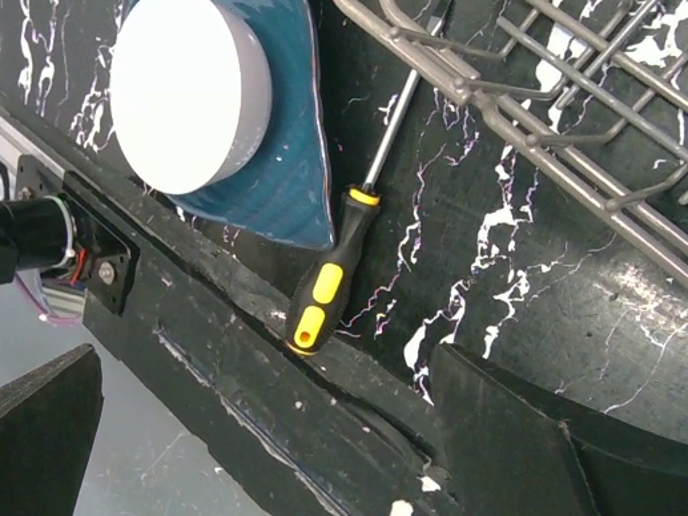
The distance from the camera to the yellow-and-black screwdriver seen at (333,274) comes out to 31.6 cm.
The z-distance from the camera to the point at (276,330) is 38.6 cm.
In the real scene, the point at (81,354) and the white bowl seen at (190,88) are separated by 21.3 cm, point to point.
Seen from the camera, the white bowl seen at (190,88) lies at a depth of 30.6 cm.
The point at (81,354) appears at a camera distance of 12.7 cm.
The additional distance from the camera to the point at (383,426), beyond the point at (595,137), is 10.9 cm.
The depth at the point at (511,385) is 11.3 cm.
